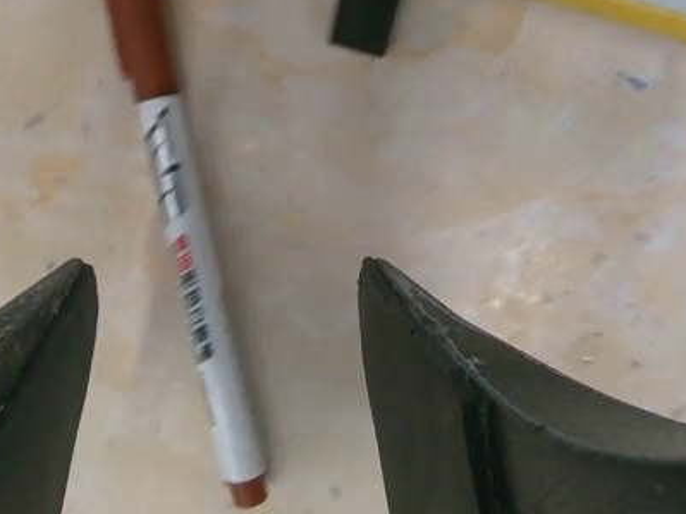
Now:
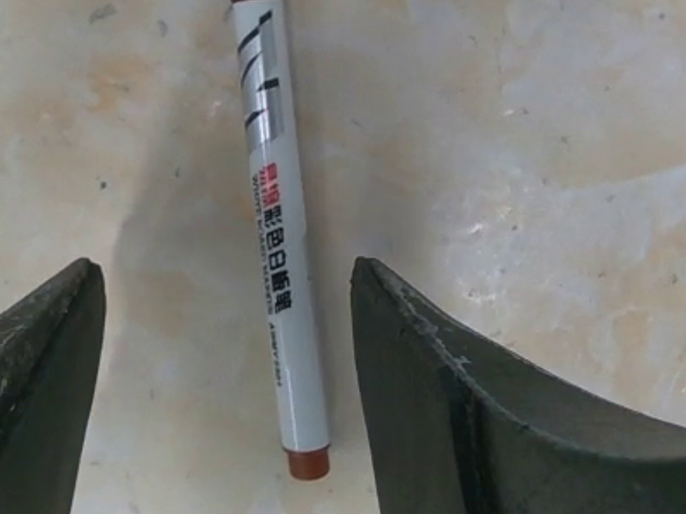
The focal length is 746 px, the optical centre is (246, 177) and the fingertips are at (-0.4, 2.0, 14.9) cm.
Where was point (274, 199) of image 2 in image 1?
[188, 264]
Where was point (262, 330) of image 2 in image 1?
[193, 379]
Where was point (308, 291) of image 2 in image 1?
[228, 341]
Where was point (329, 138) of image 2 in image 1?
[234, 207]
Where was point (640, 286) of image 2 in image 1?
[520, 307]
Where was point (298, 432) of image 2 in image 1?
[235, 465]
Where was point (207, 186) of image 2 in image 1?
[136, 258]
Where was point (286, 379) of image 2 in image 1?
[219, 419]
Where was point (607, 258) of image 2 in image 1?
[487, 286]
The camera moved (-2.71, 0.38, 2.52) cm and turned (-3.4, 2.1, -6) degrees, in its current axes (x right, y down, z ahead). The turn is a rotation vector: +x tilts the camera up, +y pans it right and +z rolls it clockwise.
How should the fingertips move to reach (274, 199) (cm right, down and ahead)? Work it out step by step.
Match in image 1: (188, 264)
Lens distortion: small
Without the rotation = (188, 264) rotated by (3.4, -2.1, 6) degrees = (154, 212)
Shift in x = 154 − 274 = -120 px
Pixels from centre = 154 − 246 = -92 px
Depth = (focal length × move right − pixels from centre × move ahead) / shift = (746 × (-2.71) − (-92) × 2.52) / (-120) = (-2021.66 − (-231.84)) / (-120) = -1789.82 / (-120) = 14.9 cm
Right of the camera = (x − centre x) × depth / focal length = (274 − 246) × 14.9 / 746 = 0.6 cm
Down from the camera = (y − centre y) × depth / focal length = (199 − 177) × 14.9 / 746 = 0.4 cm
From the fingertips = (right, down, depth) − fingertips = (0.6, 0.4, 14.9) − (-0.4, 2.0, 14.9) = (1.0, -1.6, 0.0) cm
Would closing now pinch that exact spot? maybe
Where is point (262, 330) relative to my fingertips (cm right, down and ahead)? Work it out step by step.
Match in image 1: (193, 379)
Lens distortion: small
Without the rotation = (193, 379) rotated by (3.4, -2.1, 6) degrees = (148, 325)
Shift in x = 148 − 262 = -114 px
Pixels from centre = 148 − 246 = -98 px
Depth = (focal length × move right − pixels from centre × move ahead) / shift = (746 × (-2.71) − (-98) × 2.52) / (-114) = (-2021.66 − (-246.96)) / (-114) = -1774.7 / (-114) = 15.6 cm
Right of the camera = (x − centre x) × depth / focal length = (262 − 246) × 15.6 / 746 = 0.3 cm
Down from the camera = (y − centre y) × depth / focal length = (330 − 177) × 15.6 / 746 = 3.2 cm
From the fingertips = (right, down, depth) − fingertips = (0.3, 3.2, 15.6) − (-0.4, 2.0, 14.9) = (0.7, 1.2, 0.7) cm
Would closing now pinch that exact spot? maybe
